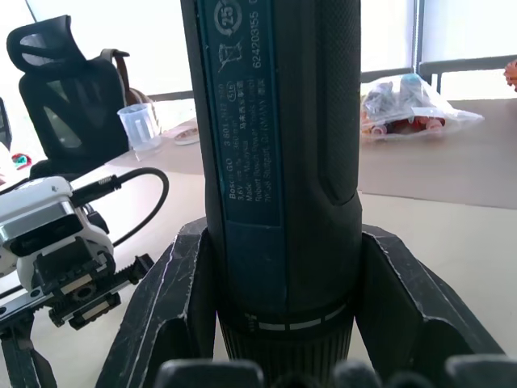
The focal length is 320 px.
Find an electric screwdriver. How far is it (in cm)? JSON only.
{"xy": [275, 64], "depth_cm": 5.7}
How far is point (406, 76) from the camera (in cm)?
57.4
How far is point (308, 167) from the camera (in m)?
0.061
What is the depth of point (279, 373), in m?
0.077
